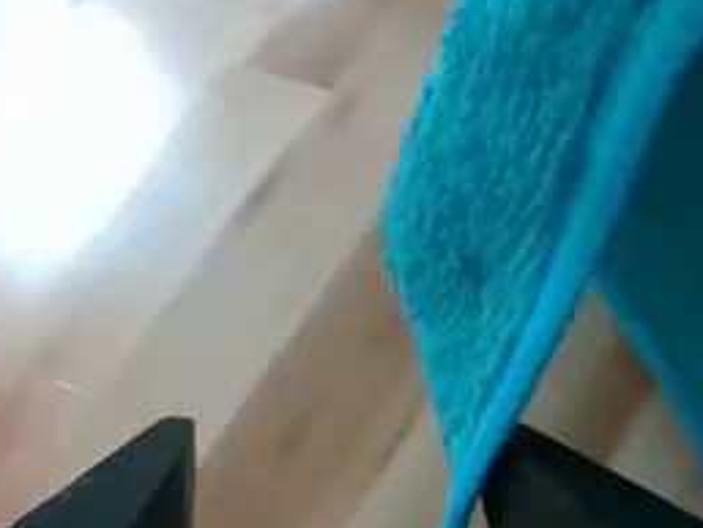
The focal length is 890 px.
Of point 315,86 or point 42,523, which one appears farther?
point 315,86

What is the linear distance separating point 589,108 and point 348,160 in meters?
0.189

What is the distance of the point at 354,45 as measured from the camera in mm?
291

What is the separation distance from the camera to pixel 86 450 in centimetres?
23.6

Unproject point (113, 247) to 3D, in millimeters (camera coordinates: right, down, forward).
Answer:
(-75, -5, 273)

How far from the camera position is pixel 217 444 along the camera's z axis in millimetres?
226

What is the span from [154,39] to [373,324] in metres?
0.155

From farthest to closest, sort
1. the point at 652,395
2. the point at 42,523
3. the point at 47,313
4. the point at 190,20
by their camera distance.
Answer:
the point at 190,20 → the point at 47,313 → the point at 652,395 → the point at 42,523

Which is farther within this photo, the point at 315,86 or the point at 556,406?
the point at 315,86

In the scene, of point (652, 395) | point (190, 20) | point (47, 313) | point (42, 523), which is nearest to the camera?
point (42, 523)

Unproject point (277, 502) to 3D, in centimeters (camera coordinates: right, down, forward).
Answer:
(-1.8, 5.8, 21.2)

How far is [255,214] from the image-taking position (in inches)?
10.42

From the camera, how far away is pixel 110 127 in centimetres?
30.4

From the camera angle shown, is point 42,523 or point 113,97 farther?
point 113,97

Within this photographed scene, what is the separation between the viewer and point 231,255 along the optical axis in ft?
0.848

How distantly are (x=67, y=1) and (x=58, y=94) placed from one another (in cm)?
5.2

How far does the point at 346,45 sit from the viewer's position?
292mm

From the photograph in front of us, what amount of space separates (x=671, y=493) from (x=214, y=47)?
0.682ft

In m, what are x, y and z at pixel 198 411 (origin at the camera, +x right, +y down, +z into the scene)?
(-0.041, 0.040, 0.233)

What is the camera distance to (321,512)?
20.8cm

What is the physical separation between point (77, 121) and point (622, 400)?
0.684 feet

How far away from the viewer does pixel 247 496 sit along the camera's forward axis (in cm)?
21.5

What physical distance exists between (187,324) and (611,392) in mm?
115
